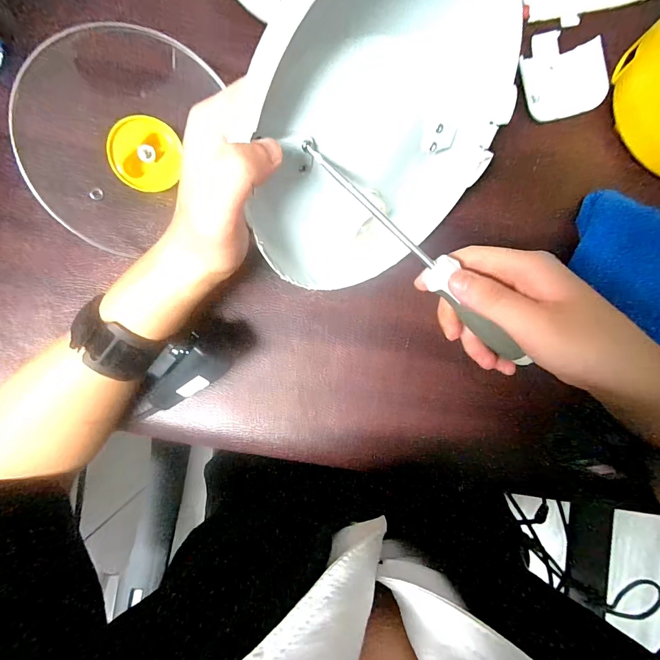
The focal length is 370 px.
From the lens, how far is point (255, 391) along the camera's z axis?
322 mm

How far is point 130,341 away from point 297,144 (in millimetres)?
155

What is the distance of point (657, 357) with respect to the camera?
0.690 feet

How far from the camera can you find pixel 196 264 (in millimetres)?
211

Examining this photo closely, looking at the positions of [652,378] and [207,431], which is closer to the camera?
[652,378]

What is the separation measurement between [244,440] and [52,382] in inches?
5.77

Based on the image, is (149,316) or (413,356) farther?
(413,356)

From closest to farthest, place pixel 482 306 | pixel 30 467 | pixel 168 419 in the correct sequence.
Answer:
pixel 482 306 < pixel 30 467 < pixel 168 419

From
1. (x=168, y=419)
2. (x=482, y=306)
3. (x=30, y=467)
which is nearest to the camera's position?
(x=482, y=306)

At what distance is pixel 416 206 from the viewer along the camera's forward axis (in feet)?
1.051

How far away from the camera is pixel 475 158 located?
0.303m

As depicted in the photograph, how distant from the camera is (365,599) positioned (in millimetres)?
176

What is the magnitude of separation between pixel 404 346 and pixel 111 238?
27.1 centimetres

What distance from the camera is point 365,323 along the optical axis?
0.331 meters

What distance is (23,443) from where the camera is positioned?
0.826 ft

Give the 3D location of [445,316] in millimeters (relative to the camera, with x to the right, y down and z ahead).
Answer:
(76, -9, 245)

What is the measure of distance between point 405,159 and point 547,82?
18.1 cm

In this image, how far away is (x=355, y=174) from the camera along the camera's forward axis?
0.291 m

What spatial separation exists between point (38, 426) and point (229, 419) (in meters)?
0.131

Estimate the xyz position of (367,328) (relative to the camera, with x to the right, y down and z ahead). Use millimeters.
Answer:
(33, -2, 330)

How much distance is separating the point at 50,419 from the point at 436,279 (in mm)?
278

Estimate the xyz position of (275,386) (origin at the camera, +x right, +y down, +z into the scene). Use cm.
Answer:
(-4.8, 4.9, 32.3)

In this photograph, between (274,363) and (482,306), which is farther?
(274,363)
